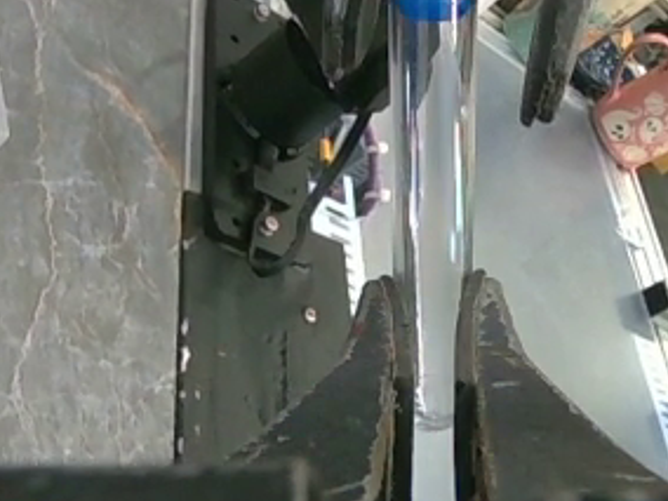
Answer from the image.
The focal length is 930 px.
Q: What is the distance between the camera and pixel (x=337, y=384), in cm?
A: 10.0
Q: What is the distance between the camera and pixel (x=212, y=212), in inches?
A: 19.5
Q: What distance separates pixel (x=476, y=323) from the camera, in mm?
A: 116
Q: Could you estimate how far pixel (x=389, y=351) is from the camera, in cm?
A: 10.8
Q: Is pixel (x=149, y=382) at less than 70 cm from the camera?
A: Yes.
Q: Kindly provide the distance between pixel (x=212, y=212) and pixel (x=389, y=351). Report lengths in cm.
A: 39.5
